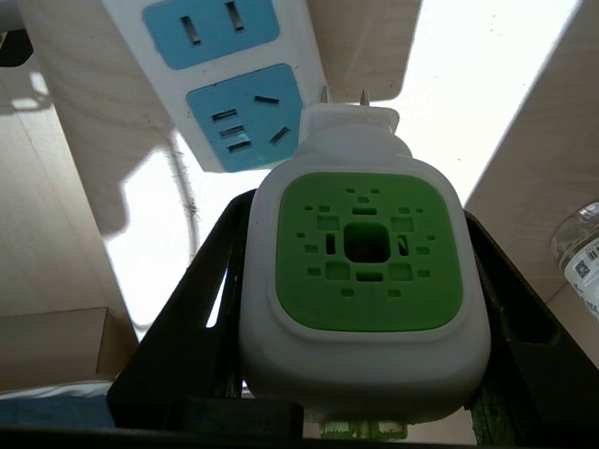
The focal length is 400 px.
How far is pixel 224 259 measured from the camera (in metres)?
0.094

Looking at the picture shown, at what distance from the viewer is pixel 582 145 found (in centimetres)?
21.1

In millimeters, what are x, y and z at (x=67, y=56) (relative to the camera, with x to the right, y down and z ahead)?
(-86, -62, 151)

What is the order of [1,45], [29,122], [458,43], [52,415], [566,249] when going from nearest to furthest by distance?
[458,43]
[566,249]
[1,45]
[29,122]
[52,415]

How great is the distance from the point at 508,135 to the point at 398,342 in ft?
0.551

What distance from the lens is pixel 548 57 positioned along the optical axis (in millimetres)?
169

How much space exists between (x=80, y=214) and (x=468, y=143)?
4.090 ft

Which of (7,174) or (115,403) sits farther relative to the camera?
(7,174)

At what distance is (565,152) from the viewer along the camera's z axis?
21.4 centimetres

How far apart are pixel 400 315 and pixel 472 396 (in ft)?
0.092

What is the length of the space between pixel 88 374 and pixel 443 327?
159.9 cm

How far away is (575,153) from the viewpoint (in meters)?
0.216

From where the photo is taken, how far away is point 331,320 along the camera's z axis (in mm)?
74

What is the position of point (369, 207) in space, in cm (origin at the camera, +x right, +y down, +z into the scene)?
(1.5, -0.4, 8.7)

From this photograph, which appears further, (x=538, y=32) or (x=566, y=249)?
(x=566, y=249)

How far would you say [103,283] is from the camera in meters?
1.445

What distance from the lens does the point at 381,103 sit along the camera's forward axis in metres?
0.176

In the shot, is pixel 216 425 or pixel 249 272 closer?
pixel 216 425

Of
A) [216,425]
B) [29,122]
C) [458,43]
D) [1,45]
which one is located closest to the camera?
[216,425]

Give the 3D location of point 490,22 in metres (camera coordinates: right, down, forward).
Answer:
(0.075, -0.079, 0.155)

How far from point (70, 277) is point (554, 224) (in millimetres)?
1497

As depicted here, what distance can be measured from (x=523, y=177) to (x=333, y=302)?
197mm

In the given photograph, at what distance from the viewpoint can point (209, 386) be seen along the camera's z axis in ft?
0.218
